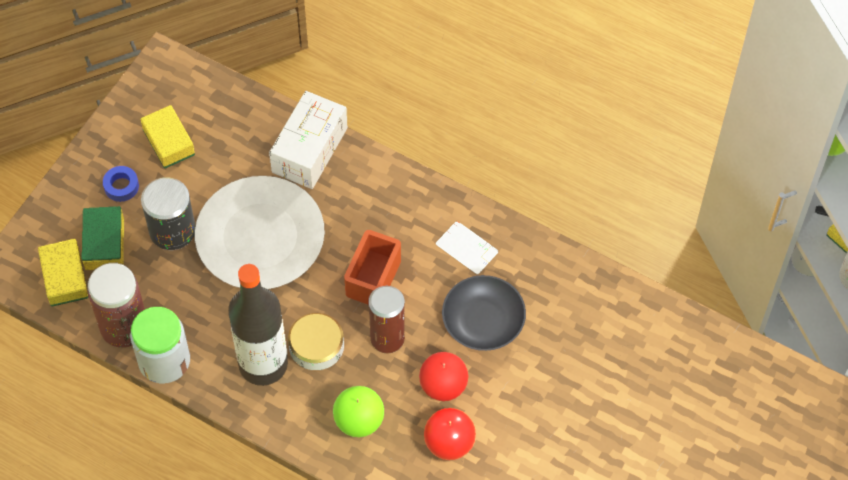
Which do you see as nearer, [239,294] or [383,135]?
[239,294]

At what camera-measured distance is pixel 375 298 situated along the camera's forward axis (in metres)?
2.919

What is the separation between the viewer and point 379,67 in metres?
4.337

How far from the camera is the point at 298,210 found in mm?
3131

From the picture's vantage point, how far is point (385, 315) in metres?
2.908

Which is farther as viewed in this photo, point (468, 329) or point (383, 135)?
point (383, 135)

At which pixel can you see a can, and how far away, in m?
(316, 341), 2.994 m

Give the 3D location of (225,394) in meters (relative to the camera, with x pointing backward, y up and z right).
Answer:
(-2.990, -0.235, -0.302)

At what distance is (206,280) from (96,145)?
312 mm

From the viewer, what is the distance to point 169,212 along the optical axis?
118.66 inches

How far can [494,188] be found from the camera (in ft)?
13.755

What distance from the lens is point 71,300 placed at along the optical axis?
305.8 cm

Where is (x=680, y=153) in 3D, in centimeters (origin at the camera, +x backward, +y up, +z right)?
(-423.6, 18.6, 55.3)

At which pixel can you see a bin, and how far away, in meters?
[372, 265], 3.093 meters

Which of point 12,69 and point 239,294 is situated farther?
point 12,69

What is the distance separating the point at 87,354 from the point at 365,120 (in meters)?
1.369

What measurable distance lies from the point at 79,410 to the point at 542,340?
50.22 inches

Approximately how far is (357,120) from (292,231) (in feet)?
3.870

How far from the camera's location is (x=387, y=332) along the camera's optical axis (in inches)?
116.28
